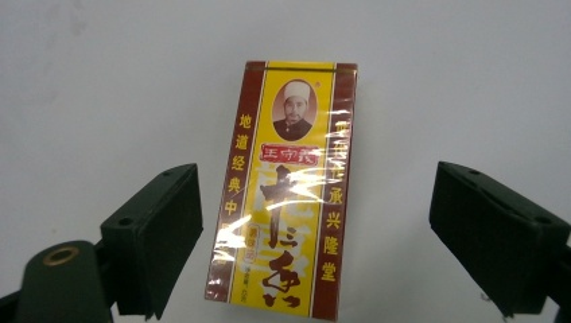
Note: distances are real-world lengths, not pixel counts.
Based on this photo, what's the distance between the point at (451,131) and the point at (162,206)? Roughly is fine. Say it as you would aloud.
fifteen centimetres

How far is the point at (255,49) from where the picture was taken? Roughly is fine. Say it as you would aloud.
eighteen centimetres

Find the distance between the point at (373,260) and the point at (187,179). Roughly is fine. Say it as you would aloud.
ten centimetres

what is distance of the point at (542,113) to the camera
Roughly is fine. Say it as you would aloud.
fifteen centimetres

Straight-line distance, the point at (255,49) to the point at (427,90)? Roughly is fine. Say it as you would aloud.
eleven centimetres

